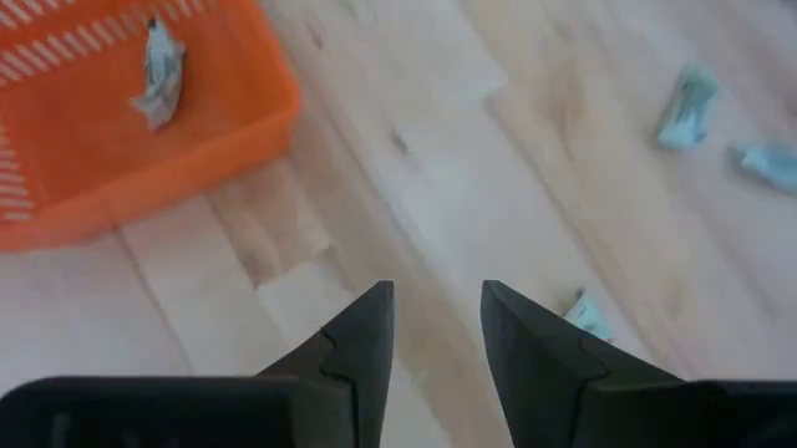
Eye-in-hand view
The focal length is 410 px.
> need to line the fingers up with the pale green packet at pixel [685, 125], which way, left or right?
right
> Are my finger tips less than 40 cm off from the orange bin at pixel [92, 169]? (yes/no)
yes
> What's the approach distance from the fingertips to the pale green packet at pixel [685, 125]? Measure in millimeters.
127 mm
